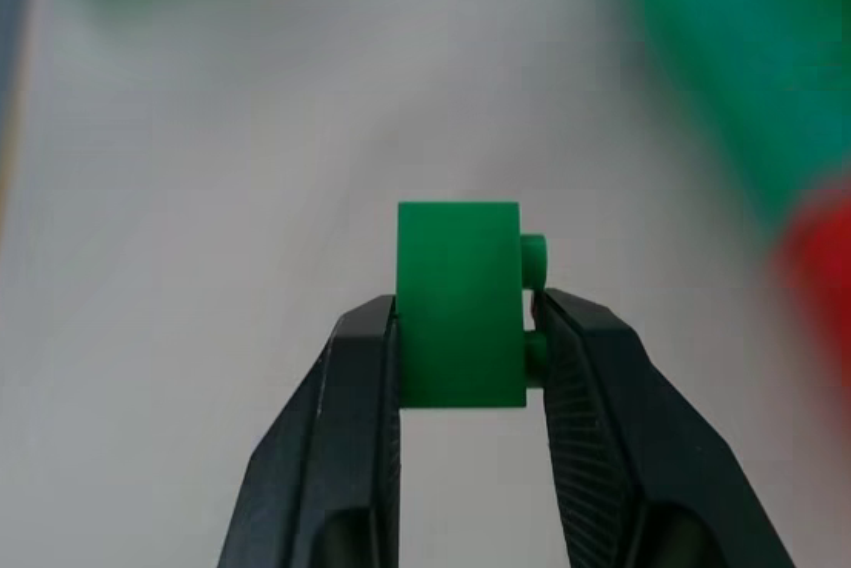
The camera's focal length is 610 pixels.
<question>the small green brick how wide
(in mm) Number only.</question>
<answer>19</answer>
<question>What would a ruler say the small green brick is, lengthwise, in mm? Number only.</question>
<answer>31</answer>
